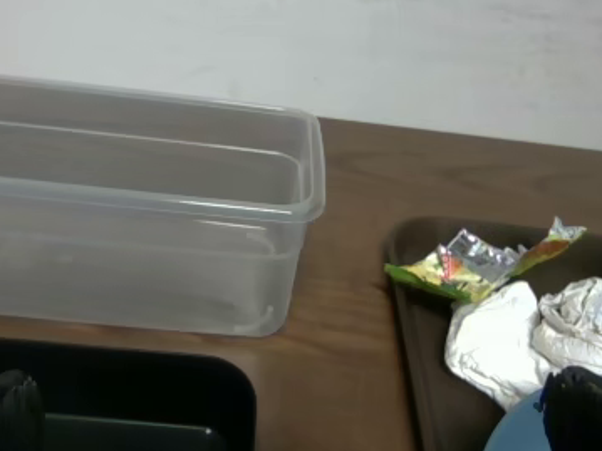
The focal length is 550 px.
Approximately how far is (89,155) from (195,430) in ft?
0.700

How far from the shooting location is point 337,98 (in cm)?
60.1

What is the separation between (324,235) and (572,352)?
18.8cm

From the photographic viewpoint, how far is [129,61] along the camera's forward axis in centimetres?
57.9

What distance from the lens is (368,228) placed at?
0.441 m

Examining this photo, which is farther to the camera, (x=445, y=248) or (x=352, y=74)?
(x=352, y=74)

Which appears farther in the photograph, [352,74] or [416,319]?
[352,74]

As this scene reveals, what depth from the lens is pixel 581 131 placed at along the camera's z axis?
0.622m

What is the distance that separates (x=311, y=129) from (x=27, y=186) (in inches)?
6.73

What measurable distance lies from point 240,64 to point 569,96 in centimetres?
36.2

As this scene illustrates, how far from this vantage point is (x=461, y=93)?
1.957ft

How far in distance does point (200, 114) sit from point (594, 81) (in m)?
0.452

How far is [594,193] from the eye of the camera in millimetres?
543

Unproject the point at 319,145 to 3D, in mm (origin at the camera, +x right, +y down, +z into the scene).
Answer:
(11, -49, 331)

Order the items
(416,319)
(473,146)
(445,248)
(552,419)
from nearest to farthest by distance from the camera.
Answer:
(552,419) < (416,319) < (445,248) < (473,146)

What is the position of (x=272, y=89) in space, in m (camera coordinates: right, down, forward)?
(-0.032, -0.150, 0.597)

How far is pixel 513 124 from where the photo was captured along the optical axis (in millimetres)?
619

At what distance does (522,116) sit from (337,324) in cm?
39.4

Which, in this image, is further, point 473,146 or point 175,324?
point 473,146

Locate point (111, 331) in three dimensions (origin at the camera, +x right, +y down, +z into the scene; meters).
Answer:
(-0.110, 0.061, 0.315)

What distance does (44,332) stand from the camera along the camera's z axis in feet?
1.009

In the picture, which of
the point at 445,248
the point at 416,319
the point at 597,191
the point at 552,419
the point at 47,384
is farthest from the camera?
the point at 597,191

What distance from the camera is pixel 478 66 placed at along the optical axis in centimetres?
57.9
